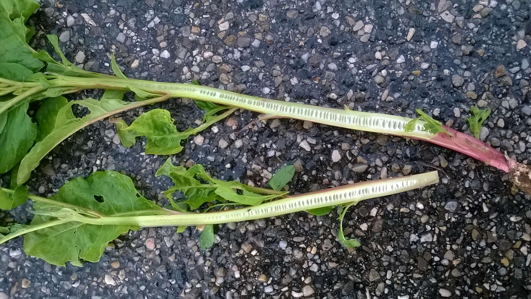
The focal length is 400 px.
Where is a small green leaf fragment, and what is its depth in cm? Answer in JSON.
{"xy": [86, 202], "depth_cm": 37.5}
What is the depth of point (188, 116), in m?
0.391
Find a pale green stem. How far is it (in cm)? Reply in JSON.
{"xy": [277, 206], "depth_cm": 36.0}
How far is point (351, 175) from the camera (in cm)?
37.4
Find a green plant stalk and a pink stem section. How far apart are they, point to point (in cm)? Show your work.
Green plant stalk: at (307, 115), depth: about 36.7 cm
Pink stem section: at (470, 148), depth: about 35.0 cm
Gap in the image plane: about 14.3 cm
Depth gap = 36.7 - 35.0 = 1.7 cm
Total distance = sqrt(gap in the image plane^2 + depth gap^2) = sqrt(14.3^2 + 1.7^2) = 14.4 cm
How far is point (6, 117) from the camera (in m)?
0.367
